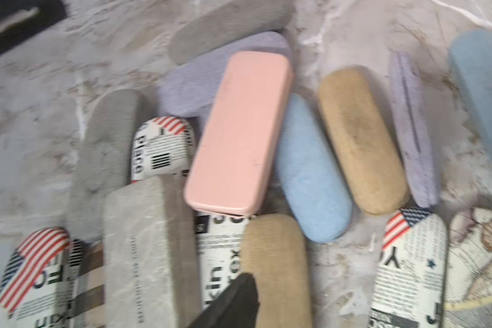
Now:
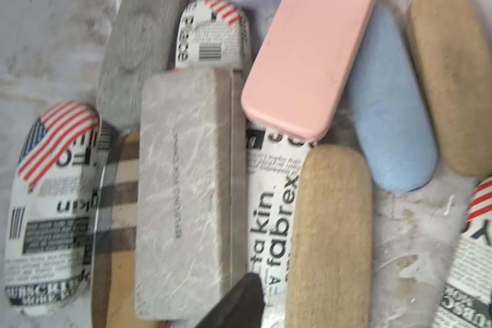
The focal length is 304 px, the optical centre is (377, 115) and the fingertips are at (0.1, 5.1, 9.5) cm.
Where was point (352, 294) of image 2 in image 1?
out of view
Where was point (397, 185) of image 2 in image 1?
[324, 235]
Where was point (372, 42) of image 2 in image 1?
[290, 125]
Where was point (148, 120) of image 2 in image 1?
[110, 229]
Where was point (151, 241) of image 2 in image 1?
out of view
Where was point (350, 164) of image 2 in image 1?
[281, 227]
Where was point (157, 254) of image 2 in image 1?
out of view
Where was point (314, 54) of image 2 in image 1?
[239, 146]
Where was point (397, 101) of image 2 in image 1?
[314, 167]
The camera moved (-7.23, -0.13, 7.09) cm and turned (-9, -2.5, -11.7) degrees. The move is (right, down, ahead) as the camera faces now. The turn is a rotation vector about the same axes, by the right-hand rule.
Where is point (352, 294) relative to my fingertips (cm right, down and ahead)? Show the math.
In image 1: out of view, so can't triangulate
Depth ≈ 21.8 cm
Right of the camera ≈ -1.7 cm
Down from the camera ≈ 11.9 cm
Offset = (right, down, depth) - fingertips = (-1.7, 11.9, 21.8) - (0.1, 5.1, 9.5) = (-1.8, 6.8, 12.3) cm
Would closing now pinch that exact spot? no
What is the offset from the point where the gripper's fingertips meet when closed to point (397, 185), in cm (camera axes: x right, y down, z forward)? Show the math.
In image 1: (324, 235)
Lens distortion: small
Corrected for the turn = (324, 235) rotated by (9, 2.5, 11.7) degrees = (322, 171)
Disparity in x = 322 - 397 = -75 px
Pixels from centre = 322 - 377 = -55 px
Depth = (focal length · move right - pixels from centre · move ahead) / disparity = (304 · (-7.23) - (-55) · 7.09) / (-75) = (-2197.92 - (-389.95)) / (-75) = -1807.97 / (-75) = 24.1 cm
Right of the camera ≈ 1.6 cm
Down from the camera ≈ 5.1 cm
Offset = (right, down, depth) - fingertips = (1.6, 5.1, 24.1) - (0.1, 5.1, 9.5) = (1.5, 0.0, 14.6) cm
Would closing now pinch that exact spot? no
